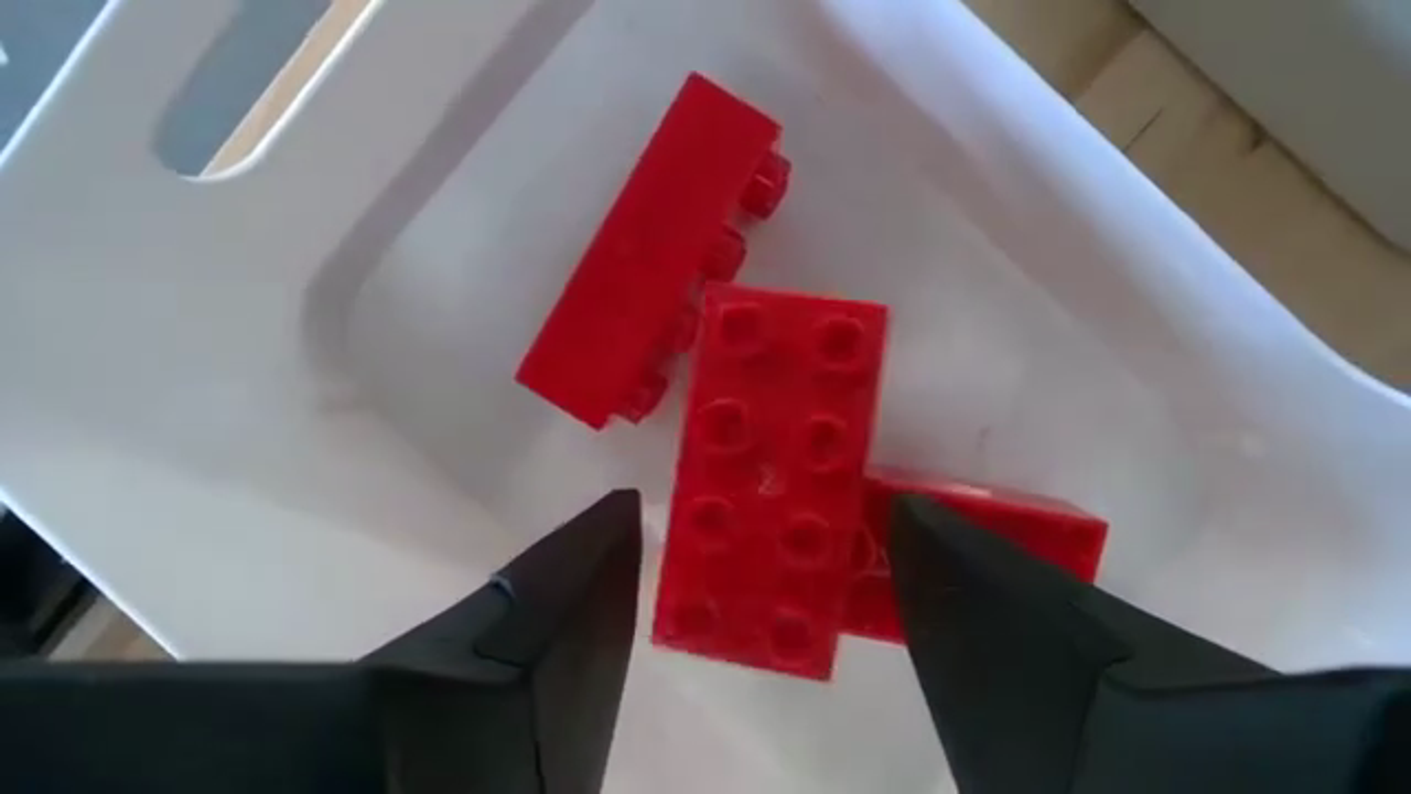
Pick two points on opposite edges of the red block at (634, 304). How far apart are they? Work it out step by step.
Real size ≈ 6.4 cm
Endpoints: (569, 413), (752, 109)
Size in pixels = √((752 − 569)² + (413 − 109)²) = 355 px
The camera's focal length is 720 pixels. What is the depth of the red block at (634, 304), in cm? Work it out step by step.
Distance = focal length × real size ÷ size in pixels = 720 × 6.4 ÷ 355 = 13.0 cm
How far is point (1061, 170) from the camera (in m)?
0.11
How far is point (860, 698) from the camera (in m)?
0.17
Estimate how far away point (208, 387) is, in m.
0.13
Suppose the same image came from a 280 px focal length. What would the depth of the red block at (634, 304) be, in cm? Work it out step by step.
Distance = focal length × real size ÷ size in pixels = 280 × 6.4 ÷ 355 = 5.0 cm
